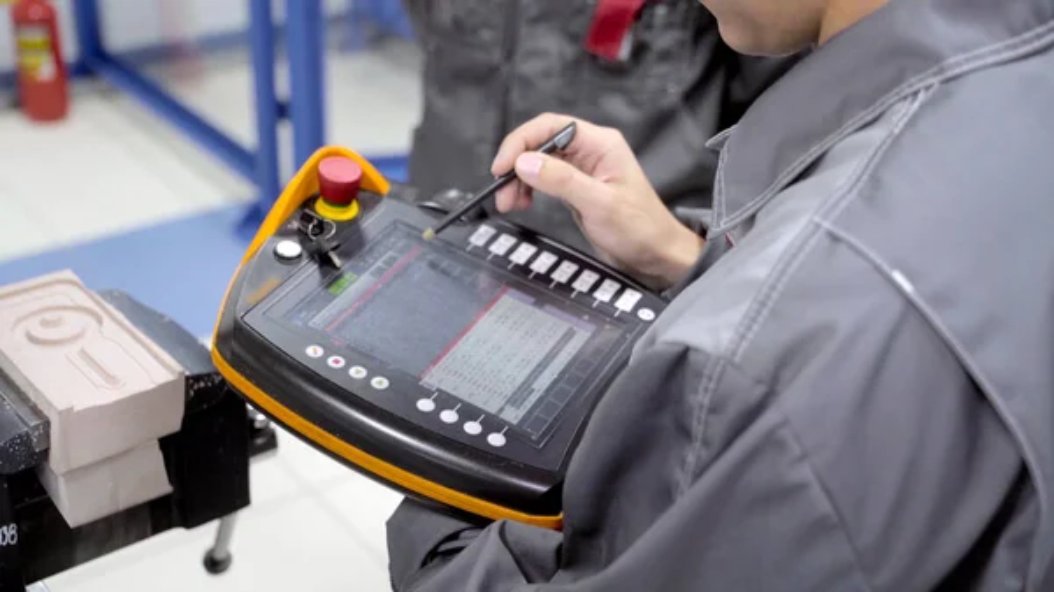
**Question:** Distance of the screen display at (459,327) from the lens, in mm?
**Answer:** 1190

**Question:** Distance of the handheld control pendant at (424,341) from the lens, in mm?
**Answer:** 1170

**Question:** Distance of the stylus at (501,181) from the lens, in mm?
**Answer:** 1313

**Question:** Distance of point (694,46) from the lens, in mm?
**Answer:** 1640

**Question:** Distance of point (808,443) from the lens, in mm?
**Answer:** 868

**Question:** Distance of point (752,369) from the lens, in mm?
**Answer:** 872

